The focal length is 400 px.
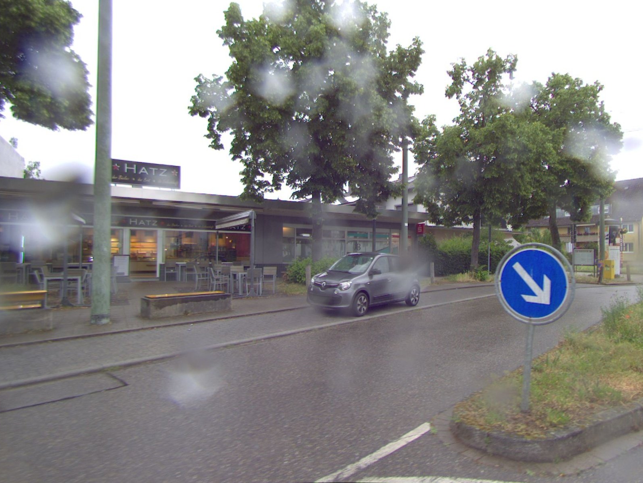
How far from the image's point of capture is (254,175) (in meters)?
16.8

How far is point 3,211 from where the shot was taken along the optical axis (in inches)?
651

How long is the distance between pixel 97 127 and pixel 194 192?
9.84 metres

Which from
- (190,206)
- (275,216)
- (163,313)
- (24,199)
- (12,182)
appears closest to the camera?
(163,313)

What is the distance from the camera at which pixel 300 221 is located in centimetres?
2235

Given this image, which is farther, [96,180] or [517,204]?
[517,204]

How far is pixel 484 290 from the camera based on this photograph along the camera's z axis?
3.54 meters

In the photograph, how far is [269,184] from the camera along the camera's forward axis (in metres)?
17.1

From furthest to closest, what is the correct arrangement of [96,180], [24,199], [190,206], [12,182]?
[190,206] → [24,199] → [12,182] → [96,180]

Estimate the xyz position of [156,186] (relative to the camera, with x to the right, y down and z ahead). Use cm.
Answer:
(-709, -226, 1757)

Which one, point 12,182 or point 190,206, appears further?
point 190,206

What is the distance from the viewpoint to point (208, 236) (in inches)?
1018

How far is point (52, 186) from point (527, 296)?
57.6 ft

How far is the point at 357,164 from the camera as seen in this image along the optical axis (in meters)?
17.1

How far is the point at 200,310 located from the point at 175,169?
34.7 ft

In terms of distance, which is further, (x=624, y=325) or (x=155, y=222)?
(x=155, y=222)

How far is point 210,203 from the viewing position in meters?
18.8

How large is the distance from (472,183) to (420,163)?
3.61m

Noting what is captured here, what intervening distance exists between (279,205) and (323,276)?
34.9 feet

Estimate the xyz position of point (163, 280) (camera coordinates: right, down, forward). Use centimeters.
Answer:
(-678, 163, 1749)

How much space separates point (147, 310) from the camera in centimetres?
897

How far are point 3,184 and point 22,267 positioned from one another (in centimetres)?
305

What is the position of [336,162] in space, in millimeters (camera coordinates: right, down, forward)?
(568, -2857, 14984)
